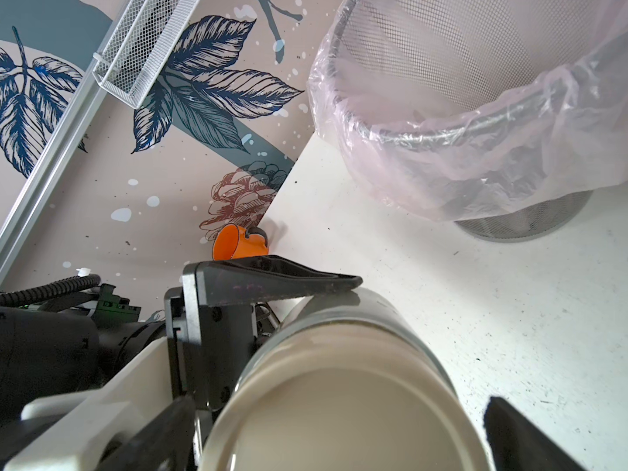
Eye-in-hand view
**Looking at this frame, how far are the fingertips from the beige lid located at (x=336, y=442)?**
1.3 cm.

